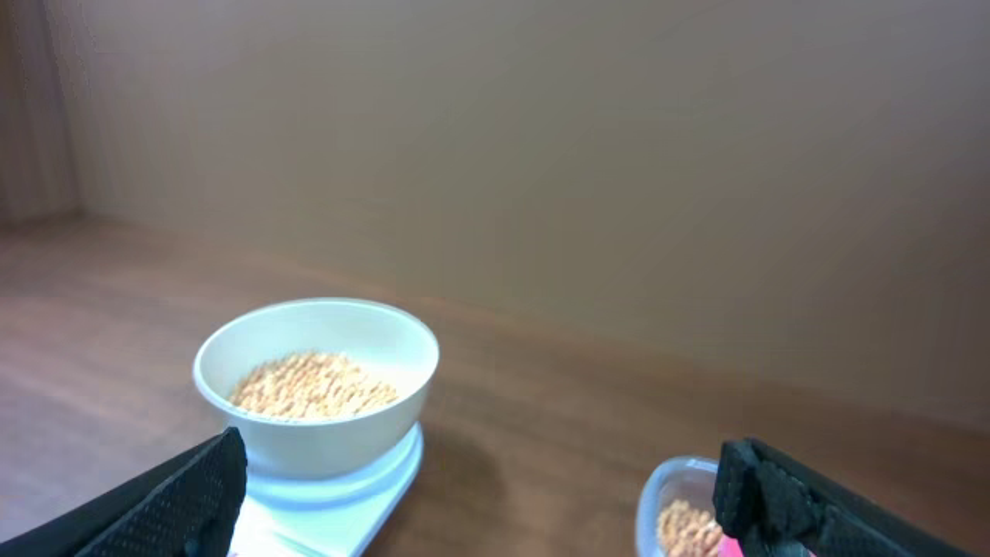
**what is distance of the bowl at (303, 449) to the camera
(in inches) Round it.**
12 in

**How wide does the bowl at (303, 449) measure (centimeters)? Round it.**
14 cm

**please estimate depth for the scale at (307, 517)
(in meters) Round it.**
0.32 m

